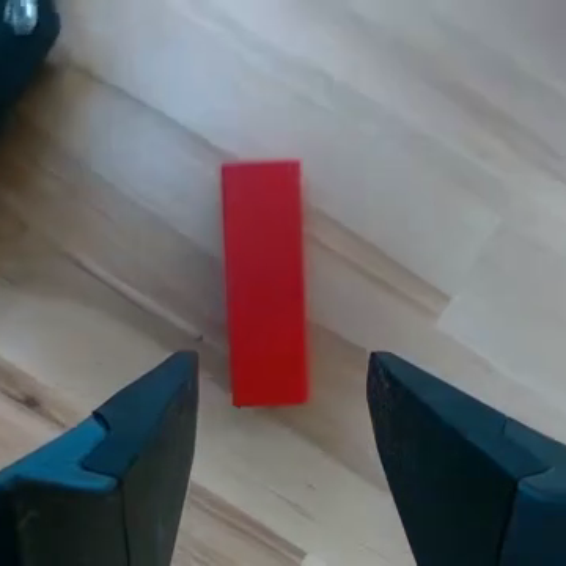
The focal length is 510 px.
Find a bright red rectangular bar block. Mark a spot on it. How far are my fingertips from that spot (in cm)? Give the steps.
Where the fingertips would meet: pixel (291, 377), depth ~ 11.0 cm
Bright red rectangular bar block: pixel (264, 283), depth ~ 15.6 cm
Ahead = object depth - fingertip depth = 15.6 - 11.0 = 4.6 cm
Right of the fingertips ~ -0.4 cm
Down from the fingertips ~ -2.0 cm
Distance = sqrt(ahead**2 + right**2 + down**2) = sqrt(4.6**2 + (-0.4)**2 + (-2.0)**2) = 5.0 cm
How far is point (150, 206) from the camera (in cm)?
17.2
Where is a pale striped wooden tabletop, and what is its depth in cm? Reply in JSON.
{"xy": [555, 205], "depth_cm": 17.0}
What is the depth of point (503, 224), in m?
0.170
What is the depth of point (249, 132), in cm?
17.0
